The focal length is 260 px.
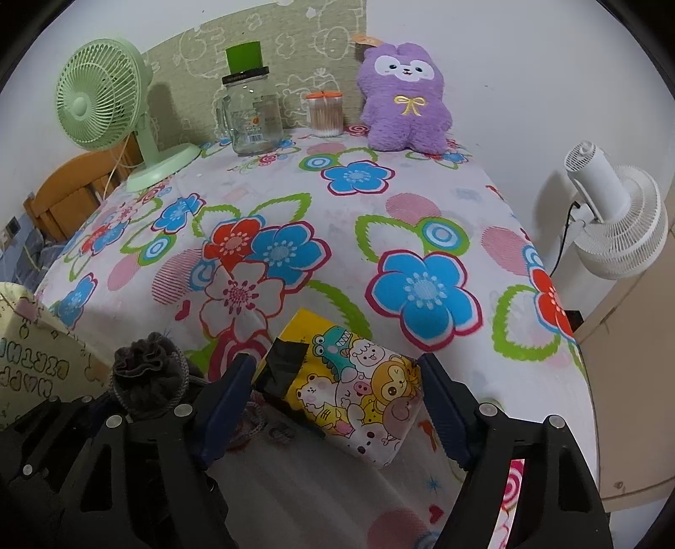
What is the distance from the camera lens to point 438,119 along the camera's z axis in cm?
29.1

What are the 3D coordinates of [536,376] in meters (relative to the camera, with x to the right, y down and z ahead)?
(0.127, 0.055, 0.121)

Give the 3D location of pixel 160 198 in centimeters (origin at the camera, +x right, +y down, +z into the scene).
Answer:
(-25.8, -13.4, 30.4)

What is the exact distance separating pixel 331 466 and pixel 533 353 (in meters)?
0.142

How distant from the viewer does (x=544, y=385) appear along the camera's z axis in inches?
4.58

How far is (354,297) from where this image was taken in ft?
0.557

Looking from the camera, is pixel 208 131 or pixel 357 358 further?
pixel 208 131

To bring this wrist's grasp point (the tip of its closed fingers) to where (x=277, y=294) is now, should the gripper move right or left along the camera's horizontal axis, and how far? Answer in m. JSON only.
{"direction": "left", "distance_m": 0.041}

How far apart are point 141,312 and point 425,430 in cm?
22.2

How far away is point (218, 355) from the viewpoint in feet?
0.485

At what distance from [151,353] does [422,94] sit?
1.337 feet

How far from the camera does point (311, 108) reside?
1.135ft

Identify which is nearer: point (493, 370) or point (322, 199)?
point (493, 370)

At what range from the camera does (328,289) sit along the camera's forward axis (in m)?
0.176

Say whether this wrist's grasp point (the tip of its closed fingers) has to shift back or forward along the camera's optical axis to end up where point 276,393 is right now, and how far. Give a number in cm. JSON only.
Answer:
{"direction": "back", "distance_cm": 2.3}

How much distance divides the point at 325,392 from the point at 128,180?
54.7 cm

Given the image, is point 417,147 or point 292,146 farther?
point 292,146

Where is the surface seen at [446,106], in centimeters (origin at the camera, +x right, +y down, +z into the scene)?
(21.2, -34.7, 37.0)

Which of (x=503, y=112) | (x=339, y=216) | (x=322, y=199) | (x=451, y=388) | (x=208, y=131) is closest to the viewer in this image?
(x=451, y=388)

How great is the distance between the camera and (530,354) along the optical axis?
131 mm

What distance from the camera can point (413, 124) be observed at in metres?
0.292

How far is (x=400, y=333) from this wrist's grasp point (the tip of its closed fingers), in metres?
0.045

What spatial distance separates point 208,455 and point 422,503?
10.1cm

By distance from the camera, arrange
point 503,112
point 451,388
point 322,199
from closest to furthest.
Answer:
point 451,388 < point 322,199 < point 503,112

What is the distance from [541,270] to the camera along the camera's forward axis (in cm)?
17.5

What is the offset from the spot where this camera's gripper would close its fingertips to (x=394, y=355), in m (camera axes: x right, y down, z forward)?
(0.025, -0.007, -0.019)

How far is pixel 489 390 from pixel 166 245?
30.0 centimetres
